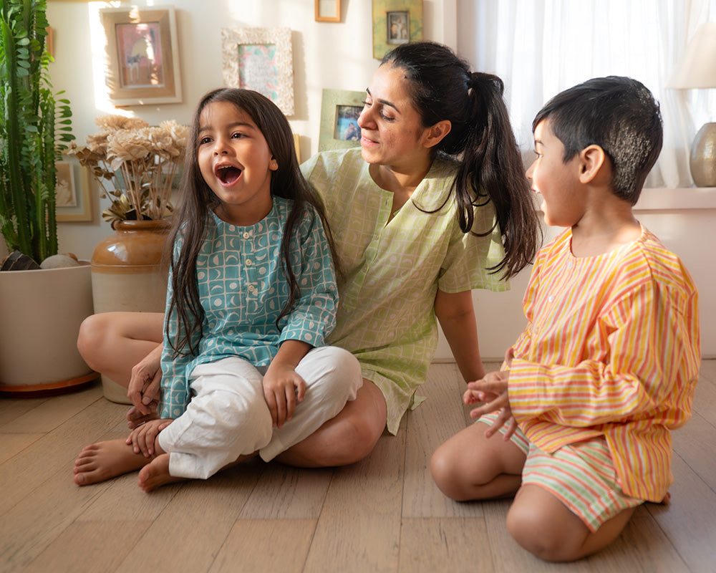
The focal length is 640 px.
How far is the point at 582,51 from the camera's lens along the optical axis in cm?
201

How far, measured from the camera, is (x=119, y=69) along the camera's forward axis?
2.02 metres

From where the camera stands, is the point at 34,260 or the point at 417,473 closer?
the point at 417,473

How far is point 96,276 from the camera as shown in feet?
5.73

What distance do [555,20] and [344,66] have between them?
2.23 ft

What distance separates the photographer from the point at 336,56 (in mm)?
1997

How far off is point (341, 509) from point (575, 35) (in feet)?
5.38

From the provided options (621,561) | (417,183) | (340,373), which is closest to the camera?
(621,561)

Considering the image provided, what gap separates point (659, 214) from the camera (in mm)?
2078

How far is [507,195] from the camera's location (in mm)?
1422

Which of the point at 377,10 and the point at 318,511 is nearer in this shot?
the point at 318,511

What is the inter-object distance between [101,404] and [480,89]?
1282mm

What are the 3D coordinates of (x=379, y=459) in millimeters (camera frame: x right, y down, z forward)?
(45, 359, 1327)

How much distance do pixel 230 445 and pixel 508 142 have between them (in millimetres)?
853

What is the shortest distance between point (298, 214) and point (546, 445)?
70 cm

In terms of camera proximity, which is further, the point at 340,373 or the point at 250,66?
the point at 250,66

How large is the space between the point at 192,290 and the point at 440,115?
25.5 inches

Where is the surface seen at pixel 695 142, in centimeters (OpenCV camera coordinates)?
(107, -46, 202)

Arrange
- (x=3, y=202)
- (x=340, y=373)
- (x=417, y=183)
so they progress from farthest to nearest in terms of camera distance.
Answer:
(x=3, y=202)
(x=417, y=183)
(x=340, y=373)

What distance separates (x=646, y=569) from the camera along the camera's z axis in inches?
36.1

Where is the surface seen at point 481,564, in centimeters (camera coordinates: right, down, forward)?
(18, 40, 93)

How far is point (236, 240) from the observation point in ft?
4.47

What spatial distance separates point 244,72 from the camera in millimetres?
1998
